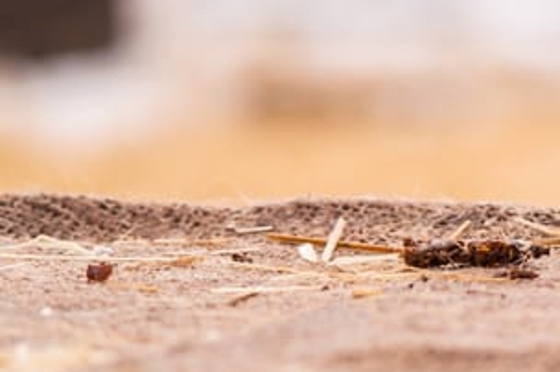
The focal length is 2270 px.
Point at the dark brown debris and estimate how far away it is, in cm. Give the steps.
Position in the image: (468, 253)
Endpoints: (404, 255), (548, 251)
Size in the image = sqrt((548 - 404)**2 + (255 - 251)**2) = 144 px
Physical size ~ 3.1 cm
Depth = focal length * physical size / size in the image = 2270 * 3.1 / 144 = 48.9 cm
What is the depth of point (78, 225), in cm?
55.9
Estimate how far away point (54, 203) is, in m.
0.561
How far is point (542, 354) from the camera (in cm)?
38.5
